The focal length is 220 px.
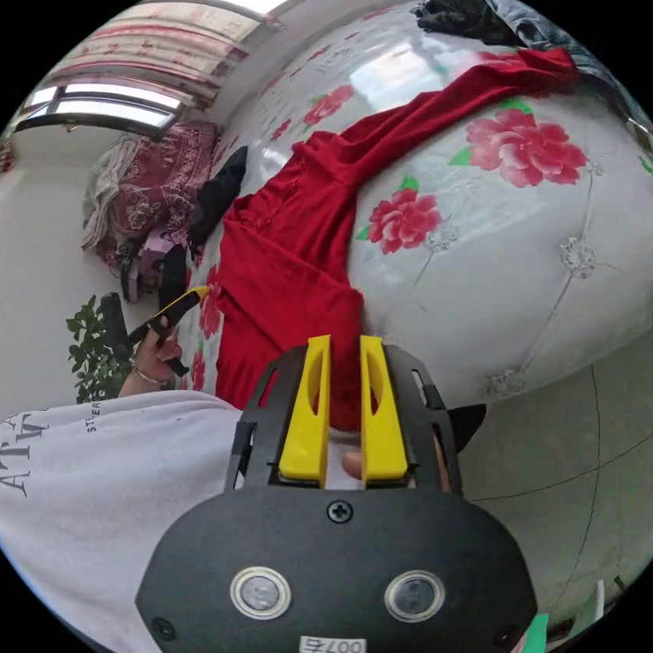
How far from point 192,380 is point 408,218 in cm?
67.9

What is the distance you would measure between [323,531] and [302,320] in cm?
23.4

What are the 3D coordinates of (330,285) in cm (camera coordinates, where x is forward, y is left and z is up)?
(23.2, -0.5, 4.4)

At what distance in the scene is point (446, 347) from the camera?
15.6 cm

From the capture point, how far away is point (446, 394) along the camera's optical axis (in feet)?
0.508

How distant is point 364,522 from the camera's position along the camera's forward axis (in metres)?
0.038

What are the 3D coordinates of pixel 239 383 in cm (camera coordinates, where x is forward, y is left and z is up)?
(34.2, 14.8, -9.4)

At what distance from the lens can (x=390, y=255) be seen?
7.99 inches

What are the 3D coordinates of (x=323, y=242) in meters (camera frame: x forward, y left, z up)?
(0.251, 0.004, 0.101)

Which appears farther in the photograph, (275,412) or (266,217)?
(266,217)

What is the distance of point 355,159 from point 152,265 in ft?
3.600

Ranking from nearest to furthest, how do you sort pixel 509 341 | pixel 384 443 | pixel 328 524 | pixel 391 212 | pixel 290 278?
pixel 328 524, pixel 384 443, pixel 509 341, pixel 391 212, pixel 290 278

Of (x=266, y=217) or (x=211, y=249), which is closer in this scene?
(x=266, y=217)

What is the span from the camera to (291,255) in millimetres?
286

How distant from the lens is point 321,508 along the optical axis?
0.041m

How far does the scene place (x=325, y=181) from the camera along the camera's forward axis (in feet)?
0.900

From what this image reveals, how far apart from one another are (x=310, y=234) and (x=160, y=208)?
1.029 meters

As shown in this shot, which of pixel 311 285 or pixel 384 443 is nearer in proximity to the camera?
pixel 384 443

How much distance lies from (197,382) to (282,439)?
1.956 ft

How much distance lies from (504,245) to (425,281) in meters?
0.074

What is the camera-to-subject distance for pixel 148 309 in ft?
3.328

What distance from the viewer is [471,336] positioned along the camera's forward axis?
144 mm

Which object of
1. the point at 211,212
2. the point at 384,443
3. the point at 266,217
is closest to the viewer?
the point at 384,443
